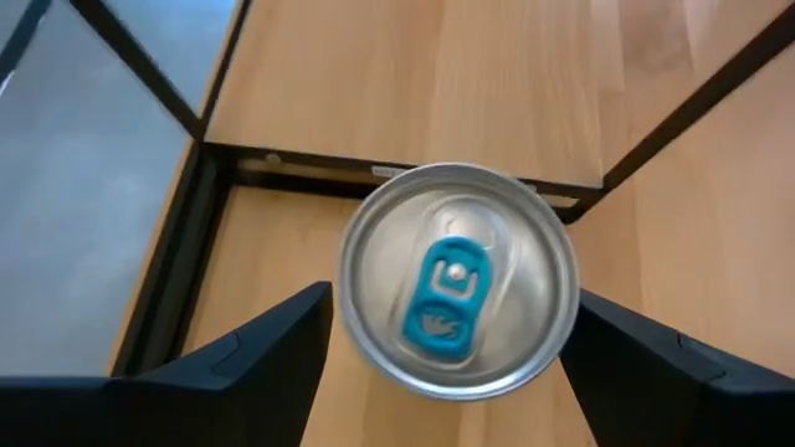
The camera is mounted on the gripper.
Measured sideways from the fingers, the position of the can near x=460, y=284 is 0.2 cm to the right.
Measured in the wrist cam image, the can near x=460, y=284's vertical distance from the end effector's aim line is 1.6 cm up.
